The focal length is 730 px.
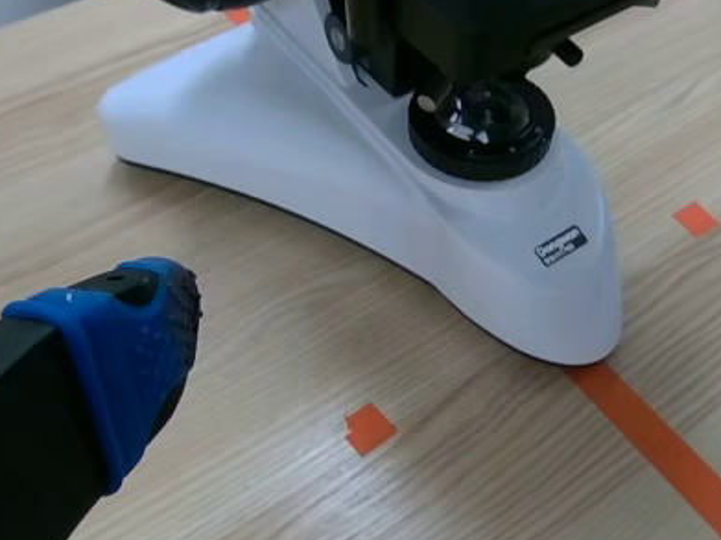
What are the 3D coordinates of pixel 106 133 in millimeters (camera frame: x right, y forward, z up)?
(-137, 407, 74)

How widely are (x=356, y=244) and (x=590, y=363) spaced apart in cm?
13.0

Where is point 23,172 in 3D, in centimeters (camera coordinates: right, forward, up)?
(-19.1, 43.0, 5.5)

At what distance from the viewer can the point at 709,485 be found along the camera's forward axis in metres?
0.296

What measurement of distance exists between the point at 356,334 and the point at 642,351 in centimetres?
13.8

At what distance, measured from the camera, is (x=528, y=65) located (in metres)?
0.204

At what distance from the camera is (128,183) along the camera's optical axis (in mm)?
419

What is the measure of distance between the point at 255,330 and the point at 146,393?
0.832 ft

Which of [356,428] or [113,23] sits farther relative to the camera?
[113,23]

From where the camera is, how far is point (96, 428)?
0.096 m

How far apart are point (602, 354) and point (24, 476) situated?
279 millimetres

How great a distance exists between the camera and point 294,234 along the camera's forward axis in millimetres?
391

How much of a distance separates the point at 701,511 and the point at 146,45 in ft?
1.417

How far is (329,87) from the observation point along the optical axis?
35.0 cm

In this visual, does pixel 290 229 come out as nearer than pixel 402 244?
No

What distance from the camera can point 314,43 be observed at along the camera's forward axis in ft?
1.149

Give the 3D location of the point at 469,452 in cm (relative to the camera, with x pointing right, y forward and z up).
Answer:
(4.8, 31.1, -8.0)

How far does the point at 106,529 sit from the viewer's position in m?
0.301

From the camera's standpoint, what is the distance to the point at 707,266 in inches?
14.42

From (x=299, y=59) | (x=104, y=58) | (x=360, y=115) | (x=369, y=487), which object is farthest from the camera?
(x=104, y=58)

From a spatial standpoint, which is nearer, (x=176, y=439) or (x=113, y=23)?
(x=176, y=439)

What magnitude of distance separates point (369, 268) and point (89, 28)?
284 millimetres

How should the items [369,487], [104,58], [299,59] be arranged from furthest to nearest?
1. [104,58]
2. [299,59]
3. [369,487]
